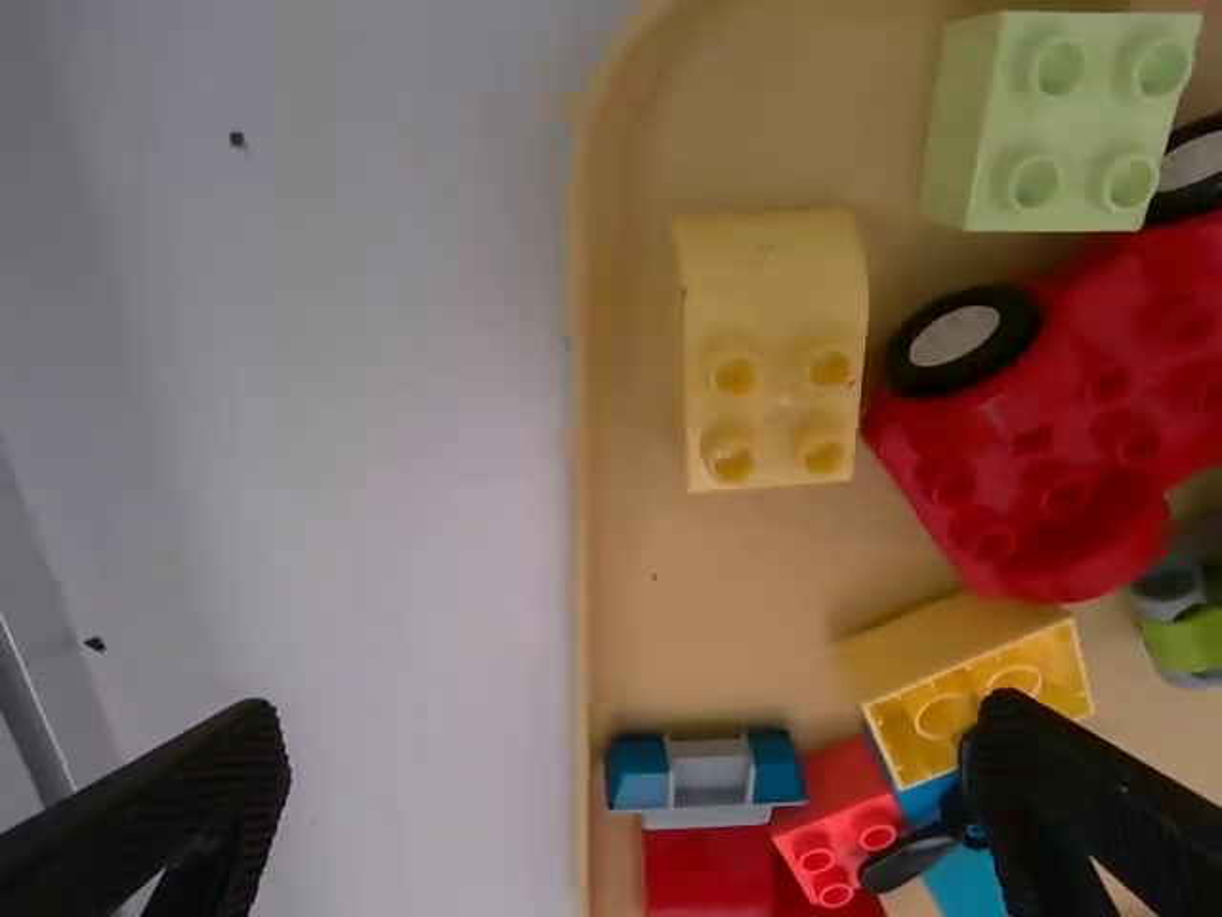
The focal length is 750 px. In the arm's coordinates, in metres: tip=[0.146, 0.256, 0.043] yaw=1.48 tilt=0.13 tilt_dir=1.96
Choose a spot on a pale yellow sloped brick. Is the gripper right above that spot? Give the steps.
Pale yellow sloped brick: at (774, 352)
Going straight down, the gripper lands at: (595, 516)
Error right in the picture ~ 0.030 m
Error up in the picture ~ 0.037 m
Picture right, in the arm's axes = (cos(yaw), sin(yaw)) = (cos(1.48), sin(1.48)) = (0.091, 0.996)
Picture up, in the arm's axes = (-sin(yaw), cos(yaw)) = (-0.996, 0.091)
Move = error right * picture right + error up * picture up = 0.030 * (0.091, 0.996) + 0.037 * (-0.996, 0.091) = (-0.034, 0.033) m
Target = tip + move = (0.146, 0.256) + (-0.034, 0.033) = (0.112, 0.289) m
Distance to move = sqrt((-0.034)**2 + 0.033**2) = 0.047 m
Lined up (within 0.02 m)? 0.047 >= 0.02, so no
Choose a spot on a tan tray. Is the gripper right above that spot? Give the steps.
Tan tray: at (587, 537)
Going straight down, the gripper lands at: (595, 516)
Error right in the picture ~ -0.002 m
Error up in the picture ~ -0.007 m
Picture right, in the arm's axes = (cos(yaw), sin(yaw)) = (cos(1.48), sin(1.48)) = (0.091, 0.996)
Picture up, in the arm's axes = (-sin(yaw), cos(yaw)) = (-0.996, 0.091)
Move = error right * picture right + error up * picture up = -0.002 * (0.091, 0.996) + (-0.007) * (-0.996, 0.091) = (0.007, -0.003) m
Target = tip + move = (0.146, 0.256) + (0.007, -0.003) = (0.153, 0.253) m
Distance to move = sqrt(0.007**2 + (-0.003)**2) = 0.008 m
Lined up (within 0.02 m)? 0.008 < 0.02, so yes
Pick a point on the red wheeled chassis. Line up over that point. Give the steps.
Red wheeled chassis: at (1146, 325)
Going straight down, the gripper lands at: (595, 516)
Error right in the picture ~ 0.097 m
Error up in the picture ~ 0.041 m
Picture right, in the arm's axes = (cos(yaw), sin(yaw)) = (cos(1.48), sin(1.48)) = (0.091, 0.996)
Picture up, in the arm's axes = (-sin(yaw), cos(yaw)) = (-0.996, 0.091)
Move = error right * picture right + error up * picture up = 0.097 * (0.091, 0.996) + 0.041 * (-0.996, 0.091) = (-0.032, 0.100) m
Target = tip + move = (0.146, 0.256) + (-0.032, 0.100) = (0.114, 0.356) m
Distance to move = sqrt((-0.032)**2 + 0.100**2) = 0.105 m
Lined up already (within 0.02 m)? 0.105 >= 0.02, so no
